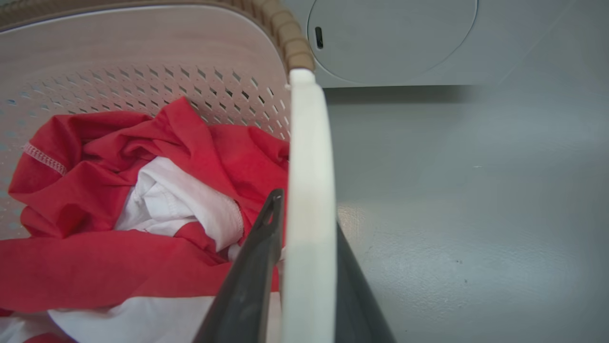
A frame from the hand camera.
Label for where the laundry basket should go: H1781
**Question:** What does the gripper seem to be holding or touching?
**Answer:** The pale rim of the basket

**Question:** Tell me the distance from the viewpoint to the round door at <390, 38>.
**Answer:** 0.191 m

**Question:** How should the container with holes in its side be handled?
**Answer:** Grip it firmly by the rim and keep it level so nothing spills out.

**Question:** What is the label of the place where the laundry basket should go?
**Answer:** The laundry basket should go to the place labelled H1781.

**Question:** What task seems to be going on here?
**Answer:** Moving a basket of laundry

